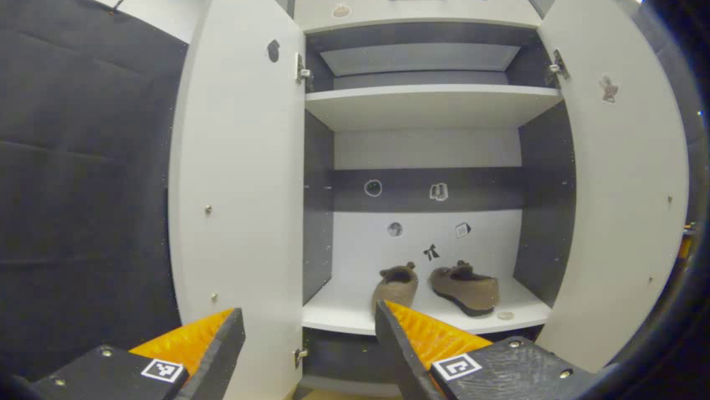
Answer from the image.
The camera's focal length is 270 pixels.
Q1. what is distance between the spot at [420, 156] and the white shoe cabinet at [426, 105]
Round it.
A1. roughly 22 cm

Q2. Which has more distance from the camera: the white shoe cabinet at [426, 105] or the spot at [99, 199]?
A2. The more distant is the spot at [99, 199].

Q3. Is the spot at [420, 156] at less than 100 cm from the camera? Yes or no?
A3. yes

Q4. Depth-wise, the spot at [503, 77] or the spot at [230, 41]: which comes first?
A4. Going with the spot at [230, 41].

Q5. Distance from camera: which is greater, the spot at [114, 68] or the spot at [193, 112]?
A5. The more distant is the spot at [114, 68].

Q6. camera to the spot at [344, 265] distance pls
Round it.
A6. 70 cm from the camera.

